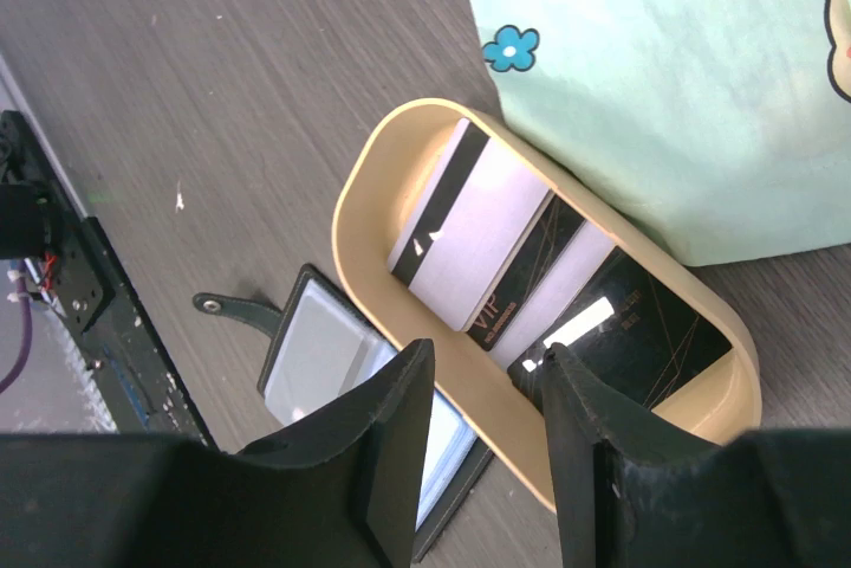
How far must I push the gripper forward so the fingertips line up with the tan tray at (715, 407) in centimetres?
0.9 cm
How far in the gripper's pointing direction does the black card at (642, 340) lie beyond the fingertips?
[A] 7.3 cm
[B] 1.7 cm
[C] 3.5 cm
C
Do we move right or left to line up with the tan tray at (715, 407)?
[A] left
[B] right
B
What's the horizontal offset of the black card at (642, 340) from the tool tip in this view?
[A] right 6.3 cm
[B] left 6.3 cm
A
